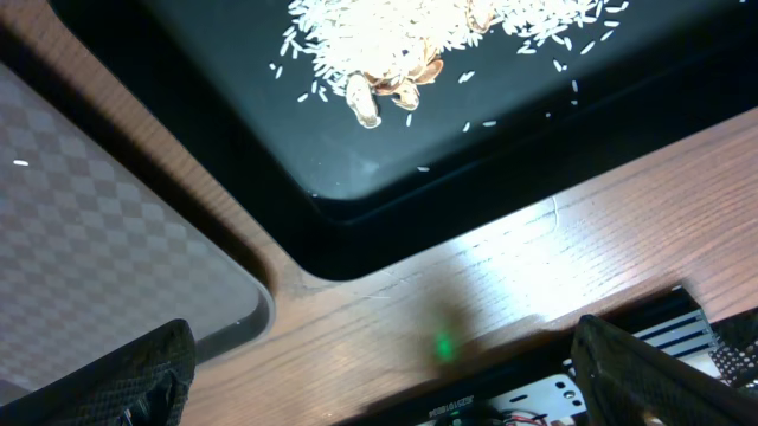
Should you shift left or right to be lined up with the black tray located at (667,78)? right
What's the camera depth reading for the black tray located at (667,78)? about 183 millimeters
In the hand cam, gripper up or down to aim squarely at the black tray located at (667,78)? up
